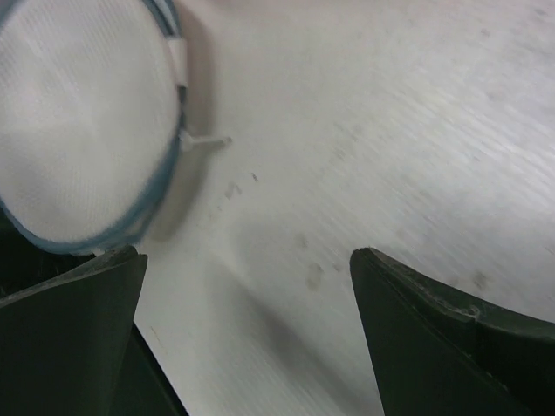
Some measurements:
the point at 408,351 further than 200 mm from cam No
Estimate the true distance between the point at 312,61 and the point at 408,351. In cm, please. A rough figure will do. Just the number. 13
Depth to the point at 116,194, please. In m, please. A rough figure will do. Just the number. 0.20
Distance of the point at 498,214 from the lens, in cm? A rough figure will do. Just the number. 13
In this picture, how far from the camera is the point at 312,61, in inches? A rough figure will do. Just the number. 7
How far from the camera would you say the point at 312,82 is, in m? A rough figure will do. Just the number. 0.17
